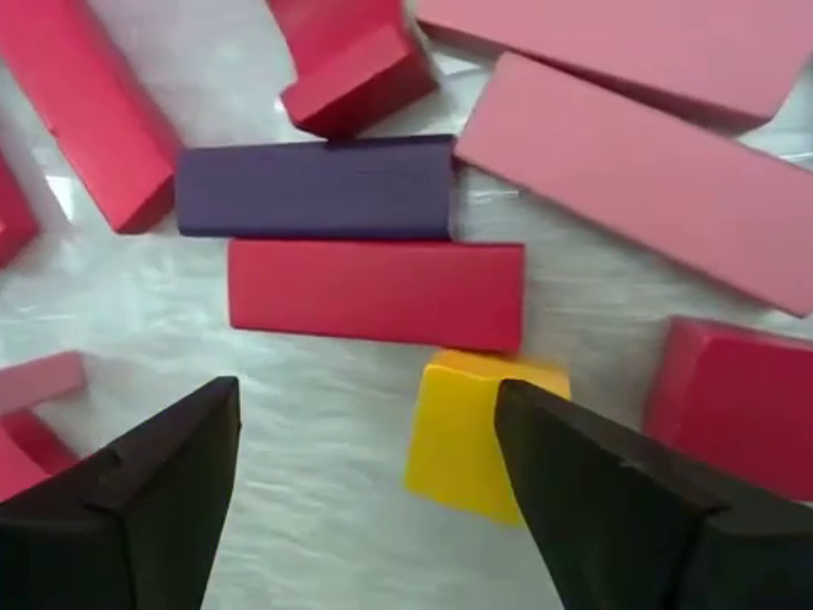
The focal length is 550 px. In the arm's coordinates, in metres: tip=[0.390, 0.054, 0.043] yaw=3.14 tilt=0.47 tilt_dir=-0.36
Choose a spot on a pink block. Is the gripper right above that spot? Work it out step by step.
Pink block: at (710, 202)
Where the gripper would land: (435, 346)
Error right in the image ≈ 0.056 m
Error up in the image ≈ 0.038 m
Image right, in the arm's axes = (cos(yaw), sin(yaw)) = (cos(3.14), sin(3.14)) = (-1.000, 0.002)
Image up, in the arm's axes = (-sin(yaw), cos(yaw)) = (-0.002, -1.000)
Move = error right × image right + error up × image up = 0.056 × (-1.000, 0.002) + 0.038 × (-0.002, -1.000) = (-0.056, -0.038) m
New position = tip + move = (0.390, 0.054) + (-0.056, -0.038) = (0.334, 0.016) m
Distance to move = √((-0.056)² + (-0.038)²) = 0.068 m
Lined up (within 0.02 m)? 0.068 ≥ 0.02, so no
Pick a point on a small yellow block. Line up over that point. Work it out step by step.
Small yellow block: at (458, 476)
Where the gripper would land: (435, 346)
Error right in the image ≈ 0.014 m
Error up in the image ≈ -0.019 m
Image right, in the arm's axes = (cos(yaw), sin(yaw)) = (cos(3.14), sin(3.14)) = (-1.000, 0.002)
Image up, in the arm's axes = (-sin(yaw), cos(yaw)) = (-0.002, -1.000)
Move = error right × image right + error up × image up = 0.014 × (-1.000, 0.002) + (-0.019) × (-0.002, -1.000) = (-0.014, 0.019) m
New position = tip + move = (0.390, 0.054) + (-0.014, 0.019) = (0.376, 0.073) m
Distance to move = √((-0.014)² + 0.019²) = 0.024 m
Already lined up (within 0.02 m)? 0.024 ≥ 0.02, so no
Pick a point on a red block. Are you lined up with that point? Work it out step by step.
Red block: at (409, 293)
Where the gripper would land: (435, 346)
Error right in the image ≈ -0.003 m
Error up in the image ≈ 0.016 m
Image right, in the arm's axes = (cos(yaw), sin(yaw)) = (cos(3.14), sin(3.14)) = (-1.000, 0.002)
Image up, in the arm's axes = (-sin(yaw), cos(yaw)) = (-0.002, -1.000)
Move = error right × image right + error up × image up = -0.003 × (-1.000, 0.002) + 0.016 × (-0.002, -1.000) = (0.003, -0.016) m
New position = tip + move = (0.390, 0.054) + (0.003, -0.016) = (0.393, 0.038) m
Distance to move = √(0.003² + (-0.016)²) = 0.016 m
Lined up (within 0.02 m)? 0.016 < 0.02, so yes
